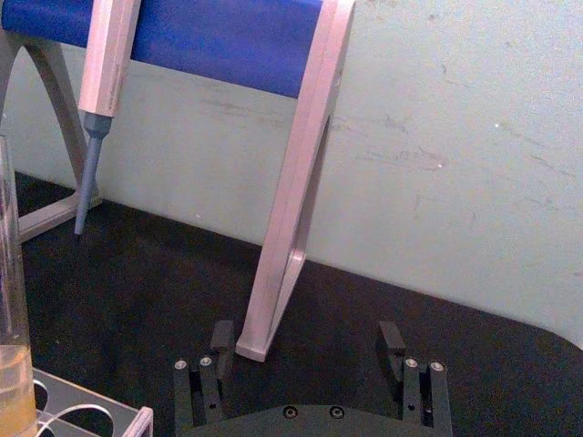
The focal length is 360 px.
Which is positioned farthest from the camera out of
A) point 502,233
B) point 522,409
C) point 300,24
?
point 502,233

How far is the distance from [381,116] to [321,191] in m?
0.105

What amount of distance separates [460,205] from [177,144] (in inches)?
13.15

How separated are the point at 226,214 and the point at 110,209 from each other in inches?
6.02

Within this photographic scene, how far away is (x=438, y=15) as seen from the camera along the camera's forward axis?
0.322m

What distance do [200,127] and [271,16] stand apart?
0.196 m

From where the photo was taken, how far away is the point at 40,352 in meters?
0.273

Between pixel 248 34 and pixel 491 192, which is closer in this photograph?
pixel 248 34

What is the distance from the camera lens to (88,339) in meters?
0.290

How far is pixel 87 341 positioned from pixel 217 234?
0.203 metres

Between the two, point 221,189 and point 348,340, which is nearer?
point 348,340

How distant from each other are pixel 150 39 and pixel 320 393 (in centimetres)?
30.6

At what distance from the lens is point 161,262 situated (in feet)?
1.281

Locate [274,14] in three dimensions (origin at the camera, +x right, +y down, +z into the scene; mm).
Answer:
(-10, -143, 249)

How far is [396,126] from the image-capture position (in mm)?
368

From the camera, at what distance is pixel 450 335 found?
1.224ft

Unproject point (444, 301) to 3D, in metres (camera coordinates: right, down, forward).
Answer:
(0.182, 0.098, 0.420)

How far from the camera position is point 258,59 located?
0.840 ft

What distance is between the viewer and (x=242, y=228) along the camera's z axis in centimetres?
46.2

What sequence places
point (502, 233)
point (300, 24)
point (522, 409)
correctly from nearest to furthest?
point (300, 24), point (522, 409), point (502, 233)

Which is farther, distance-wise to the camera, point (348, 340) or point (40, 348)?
point (348, 340)

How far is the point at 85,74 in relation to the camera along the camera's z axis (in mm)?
253

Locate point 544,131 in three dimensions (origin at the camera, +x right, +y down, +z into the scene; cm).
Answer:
(24.5, -8.4, 34.1)
